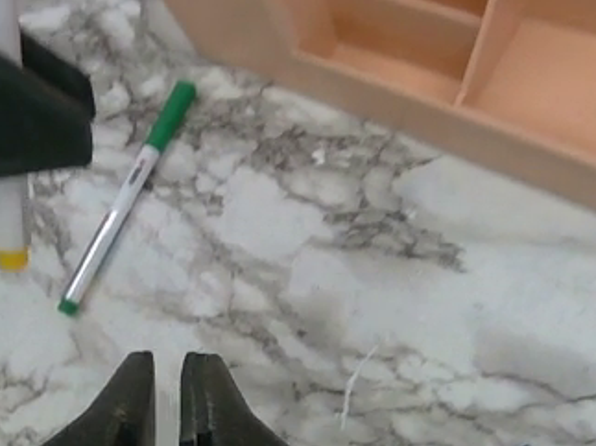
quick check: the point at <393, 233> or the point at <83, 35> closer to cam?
The point at <393, 233>.

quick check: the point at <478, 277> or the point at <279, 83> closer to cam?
The point at <478, 277>.

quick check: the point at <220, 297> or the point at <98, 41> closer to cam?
The point at <220, 297>.

